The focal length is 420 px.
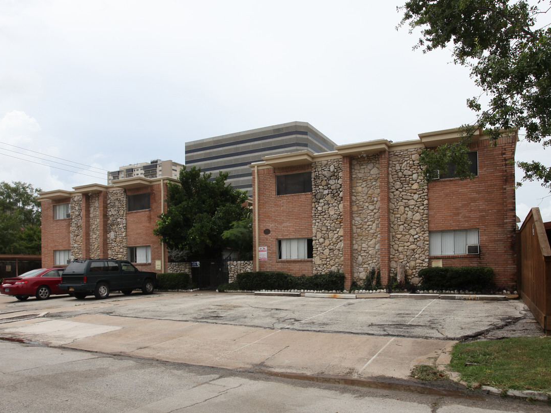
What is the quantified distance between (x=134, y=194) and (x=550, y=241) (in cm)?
2239

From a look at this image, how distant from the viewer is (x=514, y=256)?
15.8 metres

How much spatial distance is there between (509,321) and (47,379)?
9.66 metres

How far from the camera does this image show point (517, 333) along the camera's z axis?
8.59 metres

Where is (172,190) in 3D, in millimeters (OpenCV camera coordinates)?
(-5807, -905, 23866)

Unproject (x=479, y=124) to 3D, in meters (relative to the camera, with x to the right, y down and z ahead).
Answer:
(4.71, -1.90, 9.69)

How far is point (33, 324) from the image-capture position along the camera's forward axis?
40.0 feet

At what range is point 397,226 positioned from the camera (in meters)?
18.2

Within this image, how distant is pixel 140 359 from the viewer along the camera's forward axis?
8.16 metres

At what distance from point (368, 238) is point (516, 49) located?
34.8 ft

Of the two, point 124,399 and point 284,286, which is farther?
point 284,286

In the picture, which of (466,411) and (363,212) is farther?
(363,212)

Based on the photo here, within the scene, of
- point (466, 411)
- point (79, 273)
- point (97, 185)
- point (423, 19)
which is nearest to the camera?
point (466, 411)

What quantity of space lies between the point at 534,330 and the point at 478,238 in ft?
28.1

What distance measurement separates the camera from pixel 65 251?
29.8 metres

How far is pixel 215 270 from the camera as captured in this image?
78.5 ft

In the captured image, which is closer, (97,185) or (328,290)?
(328,290)

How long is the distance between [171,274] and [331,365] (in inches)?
686

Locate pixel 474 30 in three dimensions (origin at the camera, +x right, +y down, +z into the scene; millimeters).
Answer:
(4914, -4340, 10334)

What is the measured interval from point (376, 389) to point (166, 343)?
515cm

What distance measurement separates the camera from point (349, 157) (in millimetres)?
19368

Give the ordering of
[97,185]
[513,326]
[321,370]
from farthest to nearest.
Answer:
[97,185]
[513,326]
[321,370]

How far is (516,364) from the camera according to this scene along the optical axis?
6.39 meters
